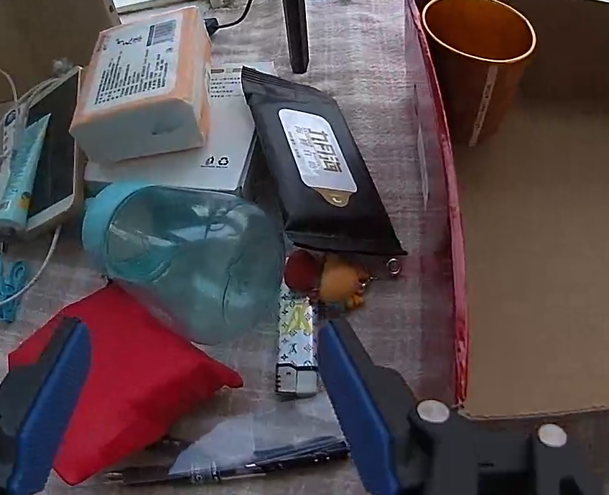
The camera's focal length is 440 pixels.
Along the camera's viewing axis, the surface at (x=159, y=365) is 20.5 centimetres out.
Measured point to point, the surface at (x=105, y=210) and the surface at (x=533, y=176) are 27.2 centimetres apart.
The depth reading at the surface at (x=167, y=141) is 26.0 centimetres.
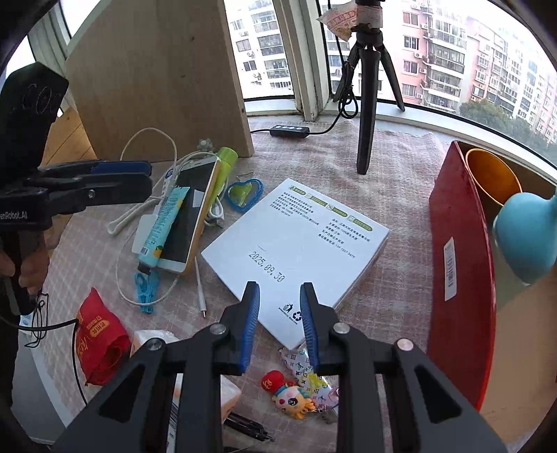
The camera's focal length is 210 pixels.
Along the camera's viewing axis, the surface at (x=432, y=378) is 4.5 centimetres out.
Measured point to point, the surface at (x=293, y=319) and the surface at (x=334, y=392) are 7.2 centimetres apart.
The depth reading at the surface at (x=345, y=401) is 4.6 centimetres.
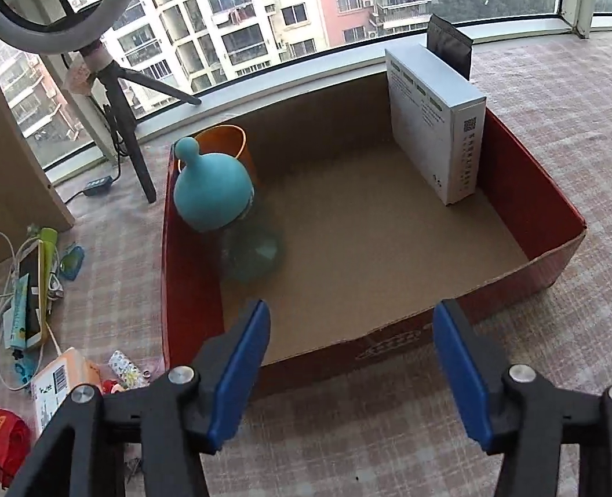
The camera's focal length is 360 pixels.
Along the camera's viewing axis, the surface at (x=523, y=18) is 46.0 centimetres out.
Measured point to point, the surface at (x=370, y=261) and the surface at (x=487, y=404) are 24.0 centimetres apart.
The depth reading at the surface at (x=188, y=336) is 24.3 centimetres.
